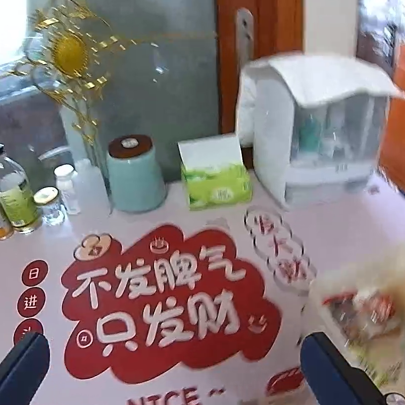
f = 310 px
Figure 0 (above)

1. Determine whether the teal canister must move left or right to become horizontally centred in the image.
Right
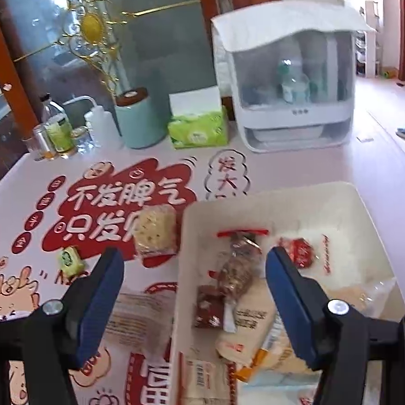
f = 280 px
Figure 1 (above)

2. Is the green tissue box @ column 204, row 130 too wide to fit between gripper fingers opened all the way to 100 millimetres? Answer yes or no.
No
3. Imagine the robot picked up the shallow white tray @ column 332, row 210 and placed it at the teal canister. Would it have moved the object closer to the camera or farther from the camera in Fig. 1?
Farther
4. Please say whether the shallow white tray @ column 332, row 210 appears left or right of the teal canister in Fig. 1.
Right
